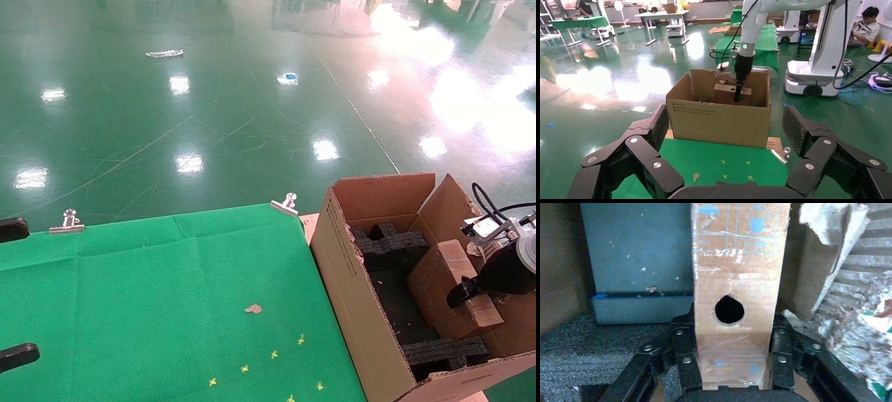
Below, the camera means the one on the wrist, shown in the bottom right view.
farther object (point 554,368 | point 660,326) = Point 660,326.
sensor-to-point 625,346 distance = 0.223m.
point 554,255 distance from viewpoint = 0.253m.
point 707,343 observed depth = 0.115m.
